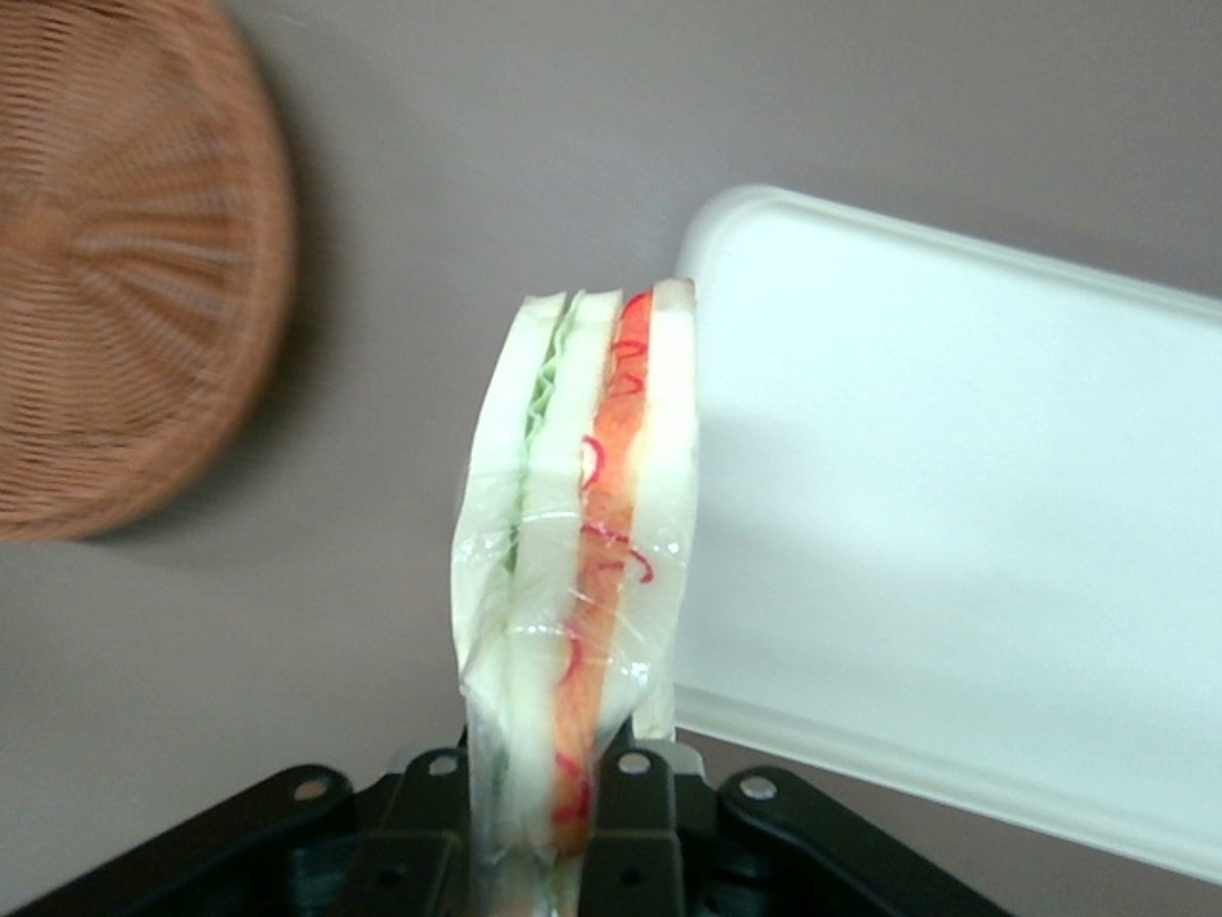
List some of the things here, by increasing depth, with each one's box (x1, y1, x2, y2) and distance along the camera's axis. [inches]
brown wicker basket: [0, 0, 292, 541], 14.2 in
white plastic tray: [676, 187, 1222, 881], 14.2 in

